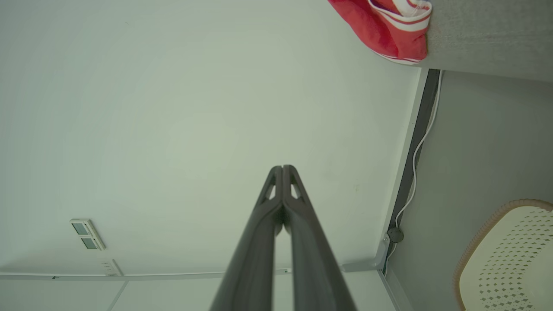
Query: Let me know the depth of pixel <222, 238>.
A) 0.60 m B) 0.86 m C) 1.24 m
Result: B
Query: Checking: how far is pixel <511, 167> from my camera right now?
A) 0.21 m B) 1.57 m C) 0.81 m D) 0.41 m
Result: D
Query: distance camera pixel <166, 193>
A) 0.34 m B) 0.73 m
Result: B
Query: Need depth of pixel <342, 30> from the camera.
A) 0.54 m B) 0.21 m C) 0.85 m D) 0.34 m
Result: A
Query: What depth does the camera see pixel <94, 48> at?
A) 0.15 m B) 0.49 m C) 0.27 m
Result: B
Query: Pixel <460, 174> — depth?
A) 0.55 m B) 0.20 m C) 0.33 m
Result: A
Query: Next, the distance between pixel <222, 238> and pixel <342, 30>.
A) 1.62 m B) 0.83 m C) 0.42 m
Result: B
